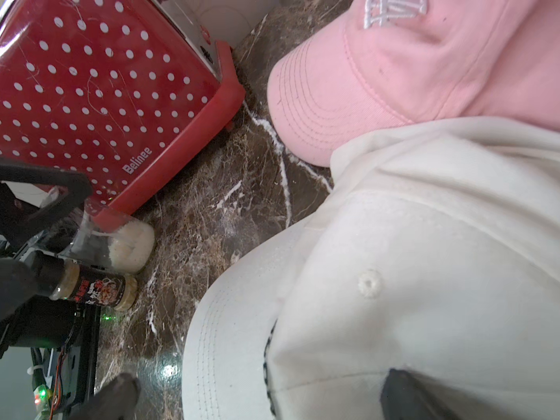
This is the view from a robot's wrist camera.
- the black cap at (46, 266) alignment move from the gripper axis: left 20.9 centimetres, then down 5.1 centimetres
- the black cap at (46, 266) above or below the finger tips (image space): above
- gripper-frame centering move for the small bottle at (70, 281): left 19.6 centimetres, then down 7.1 centimetres
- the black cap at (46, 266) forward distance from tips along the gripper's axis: 15.0 centimetres
